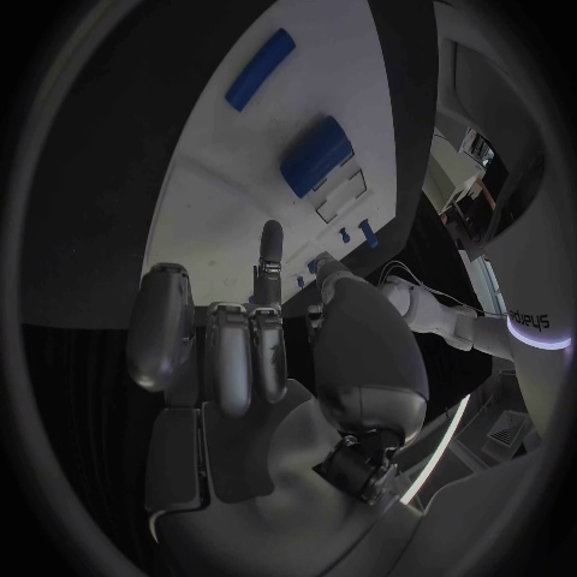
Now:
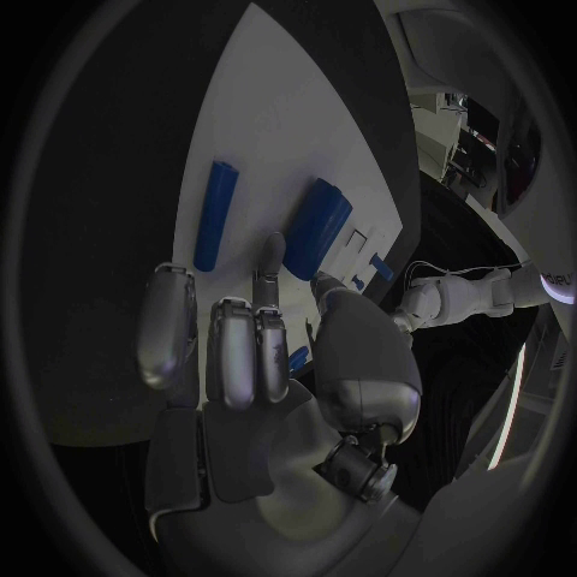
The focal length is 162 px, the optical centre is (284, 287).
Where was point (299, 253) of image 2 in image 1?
[313, 148]
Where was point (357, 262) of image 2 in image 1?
[349, 215]
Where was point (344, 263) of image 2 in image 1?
[341, 199]
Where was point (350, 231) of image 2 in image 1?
[355, 169]
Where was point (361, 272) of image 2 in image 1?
[350, 228]
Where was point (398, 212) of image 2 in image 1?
[396, 196]
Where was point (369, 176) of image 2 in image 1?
[384, 138]
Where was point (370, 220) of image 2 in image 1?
[372, 181]
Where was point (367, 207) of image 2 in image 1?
[373, 165]
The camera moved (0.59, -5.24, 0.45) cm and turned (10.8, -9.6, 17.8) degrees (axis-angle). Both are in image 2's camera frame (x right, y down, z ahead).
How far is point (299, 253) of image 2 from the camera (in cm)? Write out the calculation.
Same point in image 1: (313, 148)
Lens distortion: too large to triangulate
Depth by eye ≈ 11.6 cm
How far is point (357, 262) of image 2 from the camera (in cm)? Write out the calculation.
Same point in image 1: (349, 215)
Lens distortion: too large to triangulate
Depth by eye ≈ 23.0 cm
